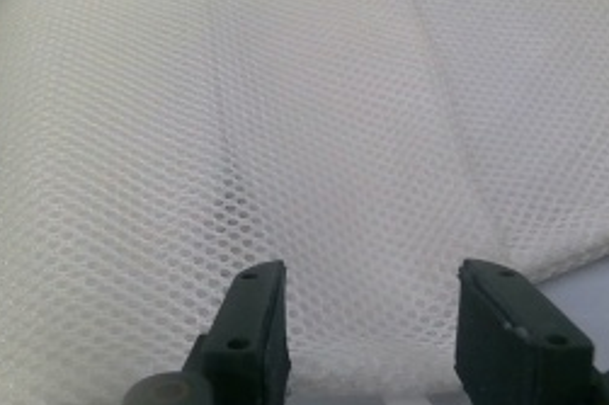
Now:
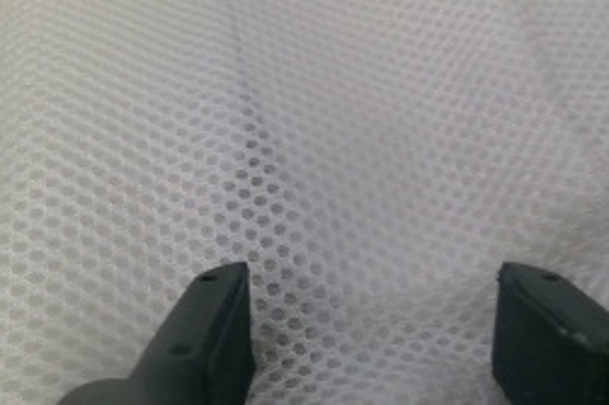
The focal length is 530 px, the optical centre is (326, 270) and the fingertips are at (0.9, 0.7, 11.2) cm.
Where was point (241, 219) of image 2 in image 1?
[220, 240]
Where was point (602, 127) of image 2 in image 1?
[508, 199]
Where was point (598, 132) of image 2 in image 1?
[504, 202]
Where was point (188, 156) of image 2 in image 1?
[173, 186]
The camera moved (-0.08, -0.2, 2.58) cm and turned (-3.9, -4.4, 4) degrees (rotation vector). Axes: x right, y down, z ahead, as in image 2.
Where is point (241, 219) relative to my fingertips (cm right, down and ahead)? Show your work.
Same point in image 1: (220, 240)
Lens distortion: small, but the point shifts too little to triangulate reliably
Depth by eye ~ 12.4 cm
Right of the camera = (x - centre x) * depth / focal length = (241 - 326) * 12.4 / 530 = -2.0 cm
Down from the camera = (y - centre y) * depth / focal length = (219 - 270) * 12.4 / 530 = -1.2 cm
Offset = (right, down, depth) - fingertips = (-2.0, -1.2, 12.4) - (0.9, 0.7, 11.2) = (-2.9, -1.9, 1.2) cm
If I closed now, would that point be between the fingertips? no
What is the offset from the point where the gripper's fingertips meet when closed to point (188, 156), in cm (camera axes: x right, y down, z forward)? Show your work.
Same point in image 1: (173, 186)
Lens distortion: small
With the camera's turn undone = (173, 186) rotated by (3.9, 4.4, -4) degrees = (208, 160)
Parallax in x = 208 - 188 = 20 px
Pixels from centre = 208 - 326 = -118 px
Depth = (focal length * move right - pixels from centre * move ahead) / parallax = (530 * (-0.08) - (-118) * 2.58) / 20 = (-42.4 - (-304.44)) / 20 = 262.04 / 20 = 13.1 cm
Right of the camera = (x - centre x) * depth / focal length = (188 - 326) * 13.1 / 530 = -3.4 cm
Down from the camera = (y - centre y) * depth / focal length = (156 - 270) * 13.1 / 530 = -2.8 cm
Offset = (right, down, depth) - fingertips = (-3.4, -2.8, 13.1) - (0.9, 0.7, 11.2) = (-4.3, -3.5, 1.9) cm
If I closed now, would that point be between the fingertips? no
